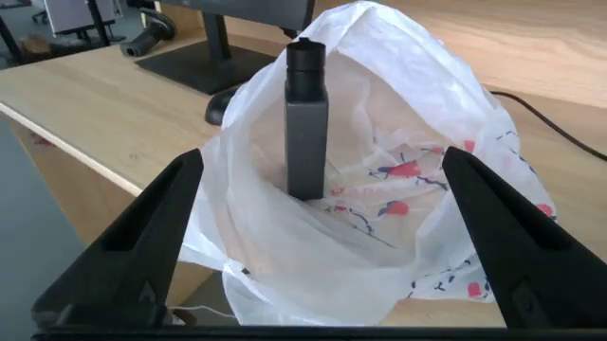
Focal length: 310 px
Along whichever side is longest, how long is the bottle? Tell me briefly. Answer: around 135 mm
I'd like to know the width of the bottle. Tell me briefly. Answer: About 31 mm across.
Along the viewing direction, how far away is the bottle? Tell me briefly. Answer: 241 mm from the camera.
what is distance of the bag to the camera
Tell me briefly. Answer: Roughly 325 mm from the viewpoint.
